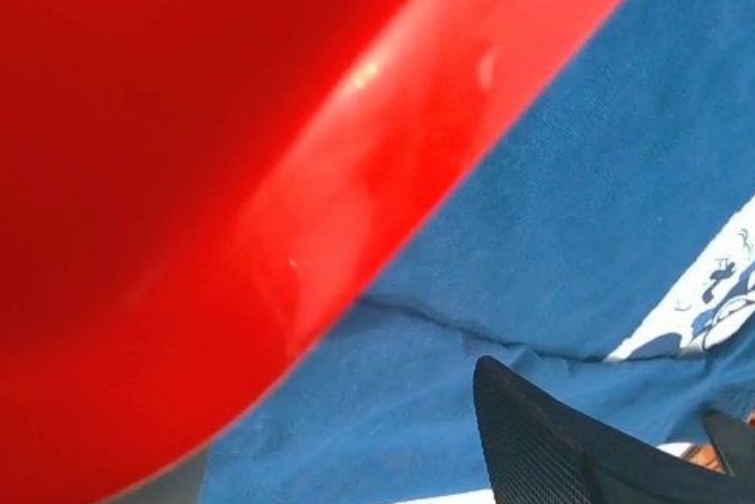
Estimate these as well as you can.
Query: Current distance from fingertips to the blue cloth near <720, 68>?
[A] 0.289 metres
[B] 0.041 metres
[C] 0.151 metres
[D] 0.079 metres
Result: [C] 0.151 metres
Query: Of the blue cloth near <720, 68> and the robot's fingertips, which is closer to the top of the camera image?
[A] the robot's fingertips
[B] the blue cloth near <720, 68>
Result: [B] the blue cloth near <720, 68>
